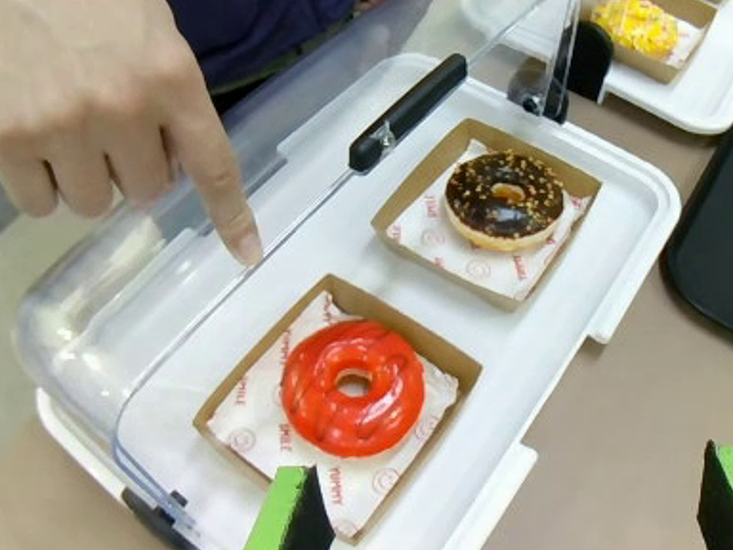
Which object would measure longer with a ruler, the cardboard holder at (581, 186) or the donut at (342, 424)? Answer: The cardboard holder
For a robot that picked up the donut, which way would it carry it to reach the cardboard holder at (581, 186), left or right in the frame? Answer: Right
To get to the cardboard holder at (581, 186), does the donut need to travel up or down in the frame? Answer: Up
